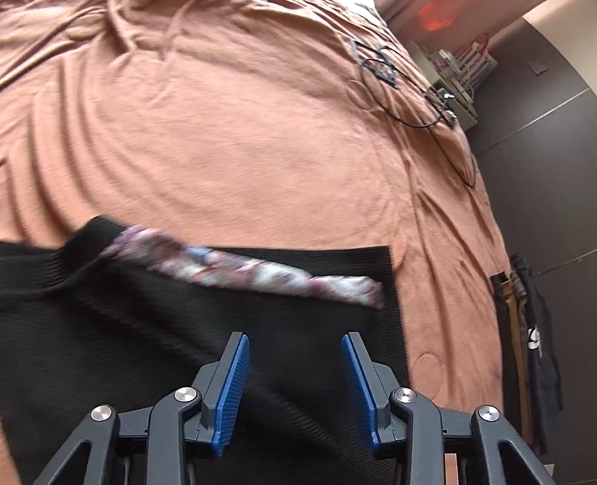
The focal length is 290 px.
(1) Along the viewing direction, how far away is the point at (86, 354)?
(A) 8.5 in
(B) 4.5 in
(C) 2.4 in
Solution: (B) 4.5 in
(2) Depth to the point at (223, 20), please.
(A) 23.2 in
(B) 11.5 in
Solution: (B) 11.5 in
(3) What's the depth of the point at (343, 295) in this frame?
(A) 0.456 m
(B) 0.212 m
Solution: (B) 0.212 m
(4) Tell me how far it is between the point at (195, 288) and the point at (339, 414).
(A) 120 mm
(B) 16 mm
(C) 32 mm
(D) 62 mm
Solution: (A) 120 mm
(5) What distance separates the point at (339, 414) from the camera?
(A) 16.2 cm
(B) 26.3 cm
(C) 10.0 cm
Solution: (A) 16.2 cm
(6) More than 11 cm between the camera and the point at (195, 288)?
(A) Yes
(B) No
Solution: (A) Yes
